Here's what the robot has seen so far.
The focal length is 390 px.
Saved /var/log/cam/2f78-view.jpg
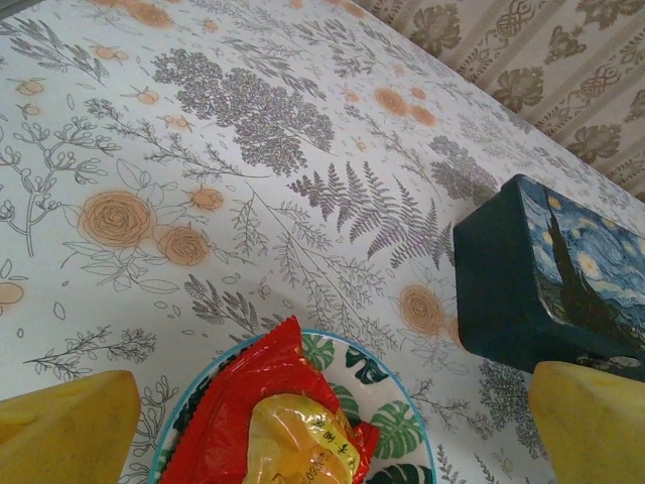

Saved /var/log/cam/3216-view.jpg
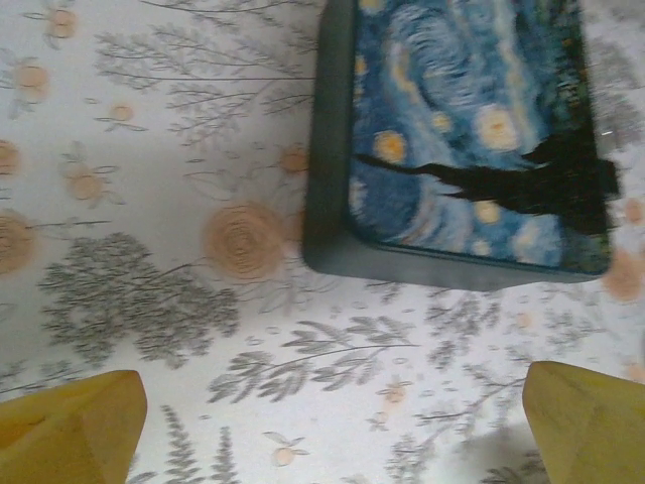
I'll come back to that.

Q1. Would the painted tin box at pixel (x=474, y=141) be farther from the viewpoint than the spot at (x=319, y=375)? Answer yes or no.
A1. no

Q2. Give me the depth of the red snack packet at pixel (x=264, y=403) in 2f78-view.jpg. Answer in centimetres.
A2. about 17.3 cm

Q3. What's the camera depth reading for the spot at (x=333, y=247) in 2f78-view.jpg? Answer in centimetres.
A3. about 29.0 cm

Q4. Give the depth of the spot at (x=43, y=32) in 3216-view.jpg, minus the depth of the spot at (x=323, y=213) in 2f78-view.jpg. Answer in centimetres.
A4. -10.9 cm

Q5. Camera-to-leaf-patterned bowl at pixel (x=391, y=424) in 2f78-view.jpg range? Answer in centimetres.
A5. about 19.3 cm

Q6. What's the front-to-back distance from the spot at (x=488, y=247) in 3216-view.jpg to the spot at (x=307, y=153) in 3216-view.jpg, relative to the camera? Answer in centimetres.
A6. about 6.9 cm

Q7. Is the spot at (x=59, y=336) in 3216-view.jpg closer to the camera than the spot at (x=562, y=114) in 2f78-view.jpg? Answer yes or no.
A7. yes

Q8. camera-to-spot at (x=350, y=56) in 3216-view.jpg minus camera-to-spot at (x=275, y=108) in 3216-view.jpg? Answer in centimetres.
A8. about -6.9 cm

